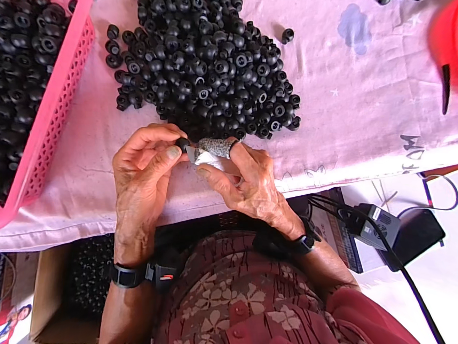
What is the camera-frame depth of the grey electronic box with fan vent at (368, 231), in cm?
47.7
